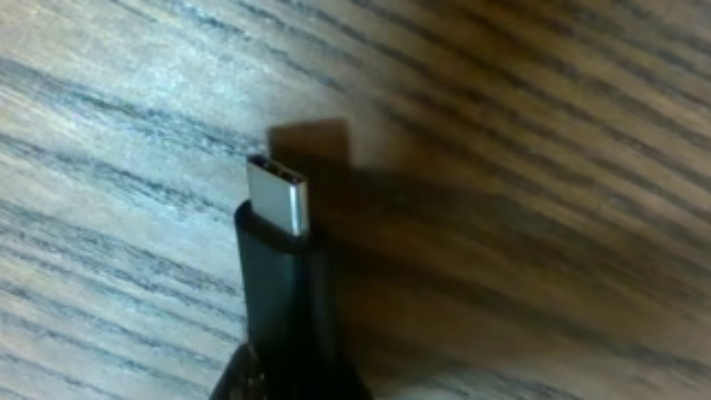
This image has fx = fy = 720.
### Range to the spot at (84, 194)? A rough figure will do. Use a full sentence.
The spot at (84, 194) sits 9 centimeters from the camera.

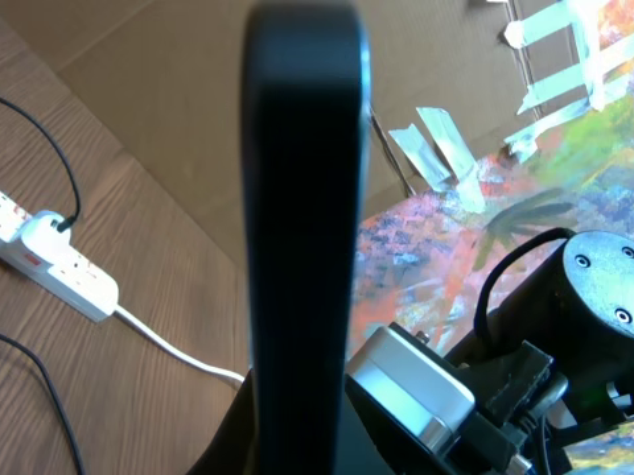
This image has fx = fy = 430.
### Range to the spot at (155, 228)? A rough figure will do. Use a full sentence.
The spot at (155, 228) sits 78 centimeters from the camera.

